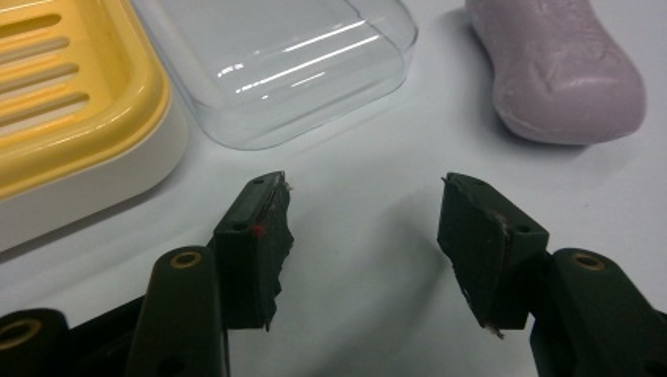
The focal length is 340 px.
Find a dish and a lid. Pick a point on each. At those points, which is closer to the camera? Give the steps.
Dish: at (71, 95), depth: about 12.3 cm
Lid: at (276, 54), depth: about 15.2 cm
Compare the depths: 12.3 < 15.2
Answer: dish
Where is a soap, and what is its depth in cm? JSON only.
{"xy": [557, 71], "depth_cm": 11.2}
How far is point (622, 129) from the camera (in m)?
0.113
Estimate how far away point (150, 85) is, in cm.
9.0
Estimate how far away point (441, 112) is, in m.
0.140
